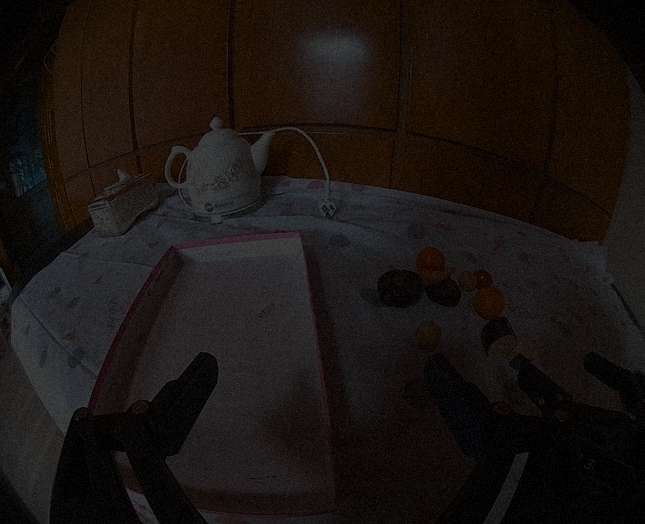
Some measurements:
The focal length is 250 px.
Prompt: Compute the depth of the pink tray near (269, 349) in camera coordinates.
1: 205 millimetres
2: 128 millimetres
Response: 1

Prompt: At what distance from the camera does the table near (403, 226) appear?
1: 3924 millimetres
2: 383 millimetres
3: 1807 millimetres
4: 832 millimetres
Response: 2

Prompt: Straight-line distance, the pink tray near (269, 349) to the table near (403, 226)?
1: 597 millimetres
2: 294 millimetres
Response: 2

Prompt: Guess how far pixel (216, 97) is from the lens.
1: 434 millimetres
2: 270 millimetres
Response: 1

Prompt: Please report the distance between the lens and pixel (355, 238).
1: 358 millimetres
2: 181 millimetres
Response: 1

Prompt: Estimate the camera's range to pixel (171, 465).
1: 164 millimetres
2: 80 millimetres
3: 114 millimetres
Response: 3

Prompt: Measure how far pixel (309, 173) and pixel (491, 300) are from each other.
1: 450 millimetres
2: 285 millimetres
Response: 1

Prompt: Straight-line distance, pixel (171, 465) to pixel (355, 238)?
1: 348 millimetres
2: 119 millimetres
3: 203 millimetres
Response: 1

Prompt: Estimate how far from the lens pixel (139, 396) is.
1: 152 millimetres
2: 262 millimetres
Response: 1

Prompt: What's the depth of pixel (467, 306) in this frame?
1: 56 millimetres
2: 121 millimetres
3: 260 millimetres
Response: 3

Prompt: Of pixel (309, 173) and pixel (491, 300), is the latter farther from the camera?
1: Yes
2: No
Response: 2

